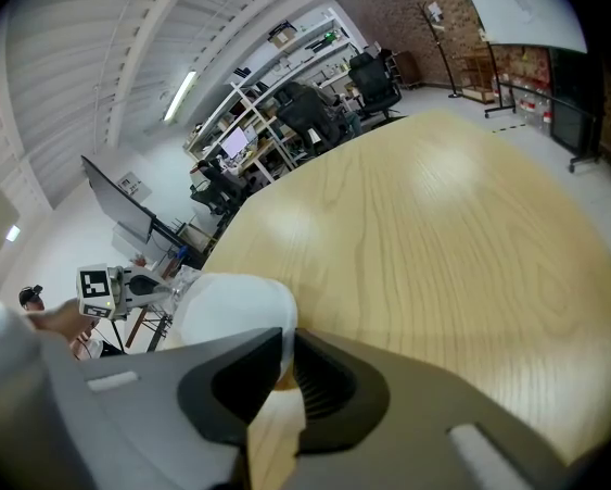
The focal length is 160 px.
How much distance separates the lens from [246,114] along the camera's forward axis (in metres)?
2.43

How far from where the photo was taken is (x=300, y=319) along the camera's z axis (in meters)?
0.14

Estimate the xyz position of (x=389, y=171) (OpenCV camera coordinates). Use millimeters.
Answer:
(115, -100, 203)

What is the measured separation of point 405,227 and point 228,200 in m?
2.60

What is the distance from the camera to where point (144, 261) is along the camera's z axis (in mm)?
1373

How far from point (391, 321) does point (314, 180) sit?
0.936 feet

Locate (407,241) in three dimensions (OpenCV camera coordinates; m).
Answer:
(0.087, -0.003, 0.129)

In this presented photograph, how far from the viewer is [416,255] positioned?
0.12 meters

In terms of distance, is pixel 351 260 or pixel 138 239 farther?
pixel 138 239

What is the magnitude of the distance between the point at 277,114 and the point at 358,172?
177.0cm

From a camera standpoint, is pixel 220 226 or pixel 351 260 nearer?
pixel 351 260

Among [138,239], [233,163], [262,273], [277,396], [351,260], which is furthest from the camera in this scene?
[233,163]

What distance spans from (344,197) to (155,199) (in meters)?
3.60

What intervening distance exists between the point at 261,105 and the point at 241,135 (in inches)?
30.07

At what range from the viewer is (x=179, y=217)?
2.65 metres

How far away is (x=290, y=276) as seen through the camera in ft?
0.60

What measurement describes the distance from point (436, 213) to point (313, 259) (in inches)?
5.14

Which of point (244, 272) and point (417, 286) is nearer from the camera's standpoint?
point (417, 286)

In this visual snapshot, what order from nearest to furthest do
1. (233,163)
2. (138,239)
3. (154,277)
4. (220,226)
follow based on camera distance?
(154,277)
(138,239)
(233,163)
(220,226)

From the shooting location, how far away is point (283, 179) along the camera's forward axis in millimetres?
442

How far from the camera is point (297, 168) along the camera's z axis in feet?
1.41

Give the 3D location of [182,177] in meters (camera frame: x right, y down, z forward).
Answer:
(-2.577, -1.458, 2.802)

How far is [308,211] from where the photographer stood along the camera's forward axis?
9.98 inches
